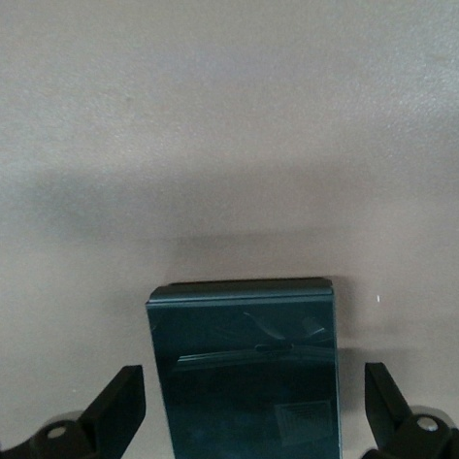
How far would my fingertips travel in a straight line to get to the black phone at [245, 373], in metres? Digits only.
0.022

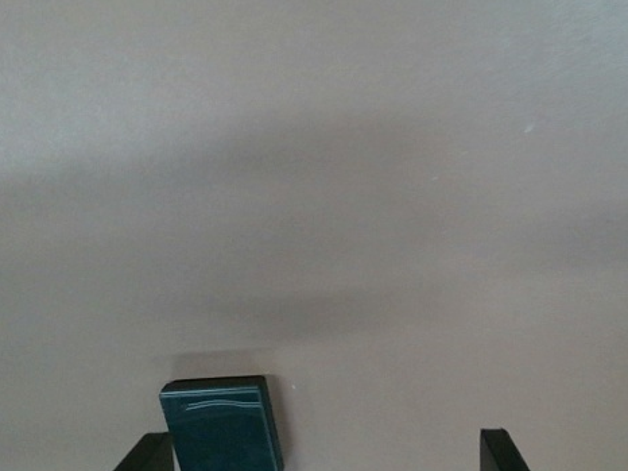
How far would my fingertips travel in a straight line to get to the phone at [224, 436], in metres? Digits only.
0.214

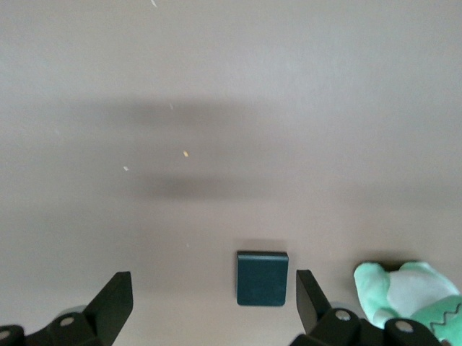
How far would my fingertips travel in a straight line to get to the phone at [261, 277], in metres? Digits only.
0.252

